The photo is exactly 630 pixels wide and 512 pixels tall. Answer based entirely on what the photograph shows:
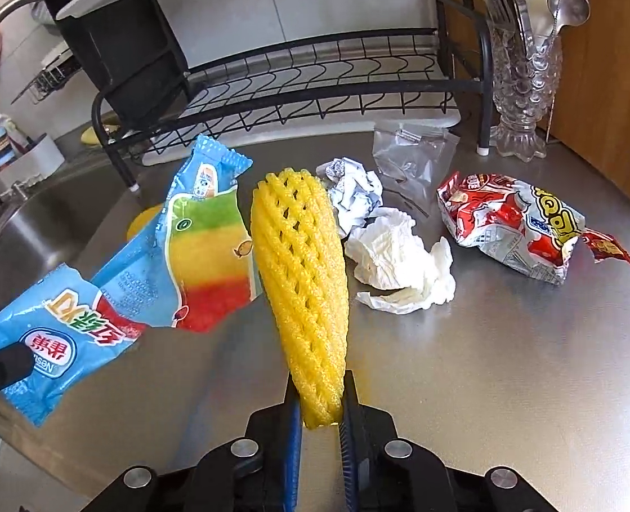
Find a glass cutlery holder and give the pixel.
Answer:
(522, 80)

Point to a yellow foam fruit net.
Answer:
(309, 288)

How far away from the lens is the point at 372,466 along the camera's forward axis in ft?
0.234

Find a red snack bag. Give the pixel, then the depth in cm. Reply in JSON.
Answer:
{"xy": [514, 227], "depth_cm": 18.3}

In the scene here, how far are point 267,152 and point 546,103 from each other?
28.3cm

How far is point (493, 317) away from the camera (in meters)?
0.185

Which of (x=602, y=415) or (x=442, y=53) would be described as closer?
(x=602, y=415)

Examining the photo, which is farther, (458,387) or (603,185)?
(603,185)

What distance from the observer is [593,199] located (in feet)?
0.762

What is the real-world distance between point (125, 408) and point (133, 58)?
431 millimetres

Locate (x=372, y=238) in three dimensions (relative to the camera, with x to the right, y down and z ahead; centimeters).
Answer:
(3.5, -1.1, 20.9)

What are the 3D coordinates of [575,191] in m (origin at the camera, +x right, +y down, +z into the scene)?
(0.231, -0.066, 0.242)

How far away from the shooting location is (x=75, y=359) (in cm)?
14.1

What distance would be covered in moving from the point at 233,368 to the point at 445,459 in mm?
133

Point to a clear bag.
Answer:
(409, 153)

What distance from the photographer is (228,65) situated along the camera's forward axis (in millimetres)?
487

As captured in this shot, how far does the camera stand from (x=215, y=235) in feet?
0.565

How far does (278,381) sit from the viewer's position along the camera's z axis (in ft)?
0.617

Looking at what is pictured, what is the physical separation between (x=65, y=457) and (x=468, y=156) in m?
0.424

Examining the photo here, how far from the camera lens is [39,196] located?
0.632m

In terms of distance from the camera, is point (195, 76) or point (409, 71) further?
point (195, 76)
